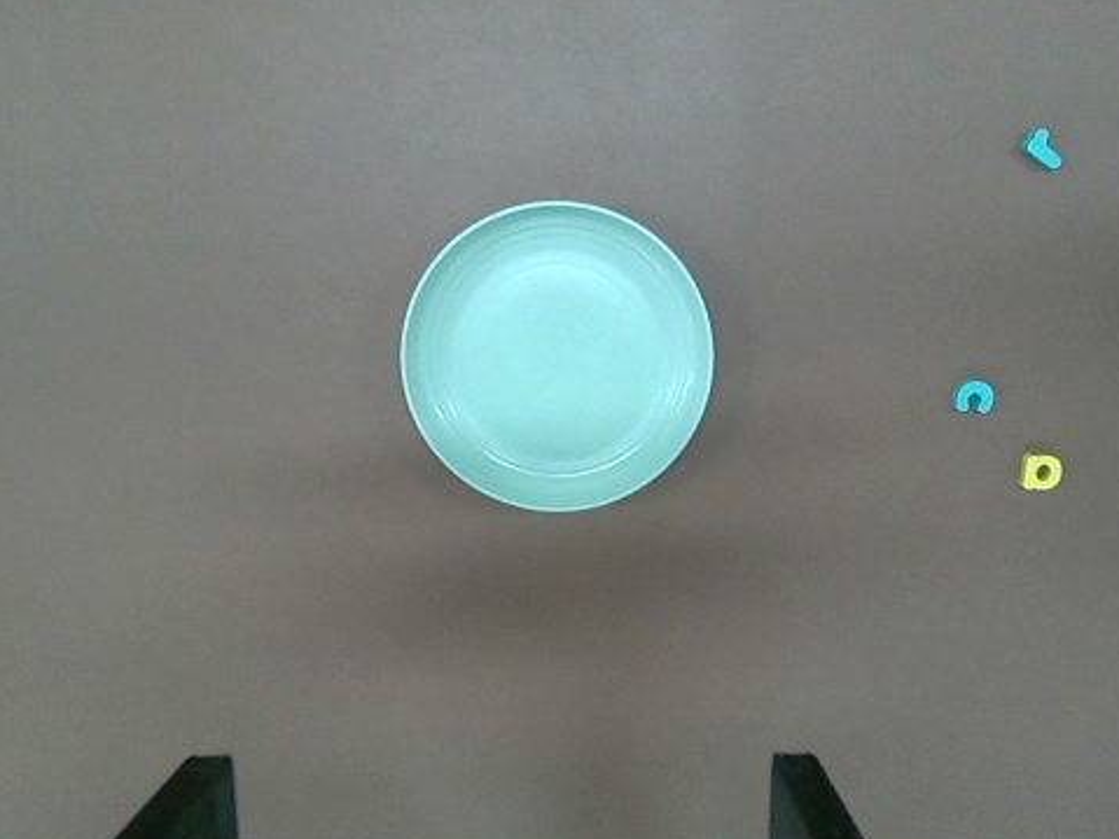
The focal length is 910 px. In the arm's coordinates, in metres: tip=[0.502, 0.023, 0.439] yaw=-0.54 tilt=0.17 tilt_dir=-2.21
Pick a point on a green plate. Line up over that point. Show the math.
Green plate: pixel (559, 328)
Going straight down, the gripper lands at: (558, 356)
Error right in the image ≈ 0.001 m
Error up in the image ≈ 0.018 m
Image right, in the arm's axes = (cos(yaw), sin(yaw)) = (cos(-0.54), sin(-0.54)) = (0.858, -0.514)
Image up, in the arm's axes = (-sin(yaw), cos(yaw)) = (0.514, 0.858)
Move = error right * image right + error up * image up = 0.001 * (0.858, -0.514) + 0.018 * (0.514, 0.858) = (0.010, 0.015) m
New position = tip + move = (0.502, 0.023) + (0.010, 0.015) = (0.512, 0.038) m
Distance to move = sqrt(0.010^2 + 0.015^2) = 0.018 m
Lined up before the move (within 0.02 m)? 0.018 < 0.02, so yes
